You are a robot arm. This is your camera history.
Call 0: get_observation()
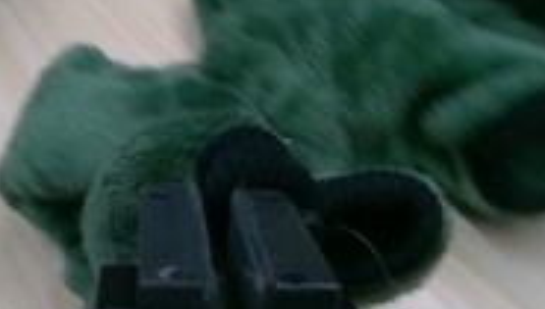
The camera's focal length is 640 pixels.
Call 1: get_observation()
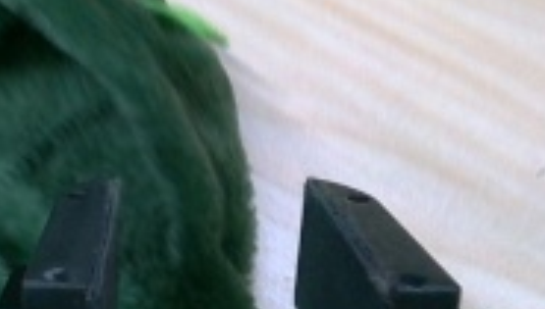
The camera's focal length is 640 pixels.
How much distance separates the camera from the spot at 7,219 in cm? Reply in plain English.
12.7 centimetres.
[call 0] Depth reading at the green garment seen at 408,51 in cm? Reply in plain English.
Somewhere near 22.0 centimetres.
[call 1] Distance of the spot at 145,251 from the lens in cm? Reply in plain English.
The spot at 145,251 sits about 12.1 centimetres away.
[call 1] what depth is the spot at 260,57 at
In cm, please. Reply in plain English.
About 18.9 centimetres.
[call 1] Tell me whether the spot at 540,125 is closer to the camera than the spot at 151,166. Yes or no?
No.
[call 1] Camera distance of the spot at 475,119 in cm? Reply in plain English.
Its depth is about 18.1 centimetres.
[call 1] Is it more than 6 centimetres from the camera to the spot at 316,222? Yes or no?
Yes.
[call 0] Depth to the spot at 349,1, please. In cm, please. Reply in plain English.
The spot at 349,1 sits about 23.6 centimetres away.
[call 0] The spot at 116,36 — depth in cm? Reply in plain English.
That's 28.2 centimetres.
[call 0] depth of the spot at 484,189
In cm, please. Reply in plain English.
Roughly 21.5 centimetres from the viewpoint.
